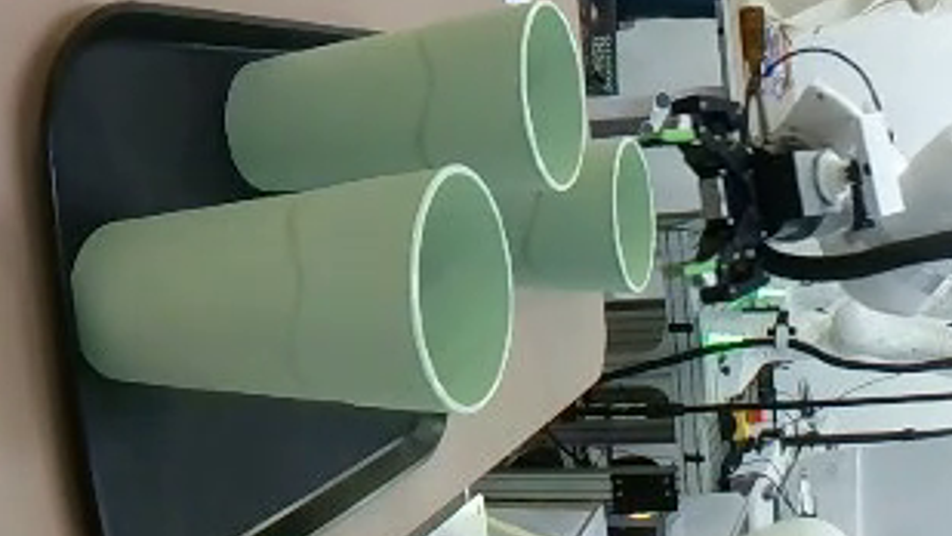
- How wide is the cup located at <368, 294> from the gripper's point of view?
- Approx. 7.1 cm
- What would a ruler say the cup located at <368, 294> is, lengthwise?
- Approx. 16.8 cm
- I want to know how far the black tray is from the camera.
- Approx. 50.7 cm
